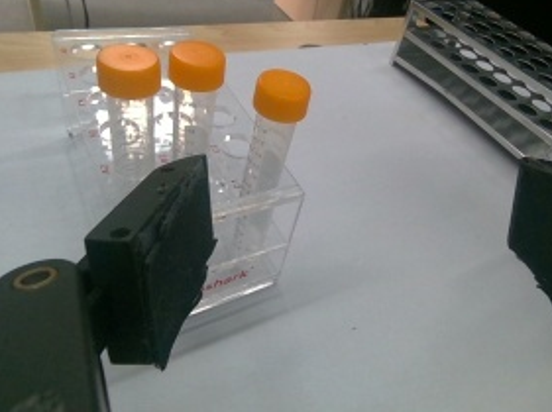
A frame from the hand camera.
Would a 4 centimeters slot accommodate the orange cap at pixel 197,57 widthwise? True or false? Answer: true
